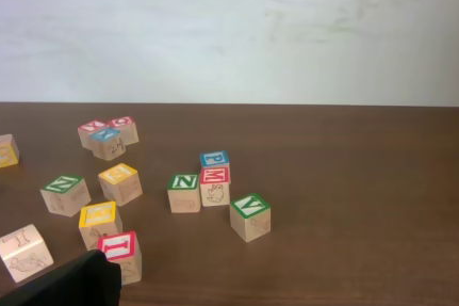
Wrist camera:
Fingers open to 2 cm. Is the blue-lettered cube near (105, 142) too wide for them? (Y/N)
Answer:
Y.
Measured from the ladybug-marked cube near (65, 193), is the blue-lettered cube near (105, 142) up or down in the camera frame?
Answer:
Up.
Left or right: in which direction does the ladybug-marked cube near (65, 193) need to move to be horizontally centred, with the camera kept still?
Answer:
Right.
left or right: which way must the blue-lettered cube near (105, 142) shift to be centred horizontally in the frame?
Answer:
Right.
